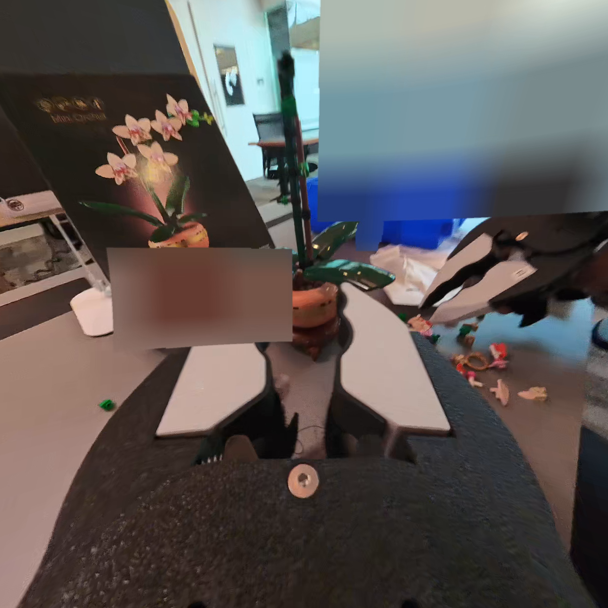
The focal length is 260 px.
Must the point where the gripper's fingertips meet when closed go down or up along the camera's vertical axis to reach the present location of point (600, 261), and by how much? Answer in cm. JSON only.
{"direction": "up", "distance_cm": 2.6}

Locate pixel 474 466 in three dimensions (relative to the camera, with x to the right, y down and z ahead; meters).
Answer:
(0.037, 0.035, 0.055)

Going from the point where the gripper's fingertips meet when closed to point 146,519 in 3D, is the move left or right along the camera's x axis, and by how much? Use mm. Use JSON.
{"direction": "left", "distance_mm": 28}

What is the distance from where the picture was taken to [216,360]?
82 mm

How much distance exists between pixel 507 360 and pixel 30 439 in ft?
1.43

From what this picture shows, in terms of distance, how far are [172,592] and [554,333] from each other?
0.36 m

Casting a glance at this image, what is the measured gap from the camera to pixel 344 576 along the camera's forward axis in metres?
0.04

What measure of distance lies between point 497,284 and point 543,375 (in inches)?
3.63

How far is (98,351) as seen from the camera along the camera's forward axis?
31.0 centimetres

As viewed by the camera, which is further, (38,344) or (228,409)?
(38,344)

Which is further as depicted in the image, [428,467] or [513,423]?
[513,423]

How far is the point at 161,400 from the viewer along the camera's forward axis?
0.07 meters

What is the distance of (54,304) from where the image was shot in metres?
0.41

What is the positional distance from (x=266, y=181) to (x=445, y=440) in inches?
209.82

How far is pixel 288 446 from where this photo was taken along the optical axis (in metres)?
0.20

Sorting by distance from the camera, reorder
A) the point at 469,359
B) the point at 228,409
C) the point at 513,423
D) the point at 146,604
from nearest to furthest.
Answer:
the point at 146,604
the point at 228,409
the point at 513,423
the point at 469,359

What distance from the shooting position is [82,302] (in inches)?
15.81

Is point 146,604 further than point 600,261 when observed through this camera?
No

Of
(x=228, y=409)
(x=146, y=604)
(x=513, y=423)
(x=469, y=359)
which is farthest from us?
(x=469, y=359)

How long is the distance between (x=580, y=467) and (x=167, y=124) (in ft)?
1.88

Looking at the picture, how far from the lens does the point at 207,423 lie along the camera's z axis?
0.211ft

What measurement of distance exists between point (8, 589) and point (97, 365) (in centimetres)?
18.2

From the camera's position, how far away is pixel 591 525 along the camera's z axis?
233mm

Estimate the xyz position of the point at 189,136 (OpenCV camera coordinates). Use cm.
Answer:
(-13.4, -19.7, 29.9)

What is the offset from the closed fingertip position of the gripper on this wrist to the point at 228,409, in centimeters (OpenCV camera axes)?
(-2.0, 3.7, -7.7)

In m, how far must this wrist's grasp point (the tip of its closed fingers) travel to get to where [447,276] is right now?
0.18

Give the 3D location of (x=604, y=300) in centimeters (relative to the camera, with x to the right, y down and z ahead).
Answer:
(27.1, -0.3, 23.0)
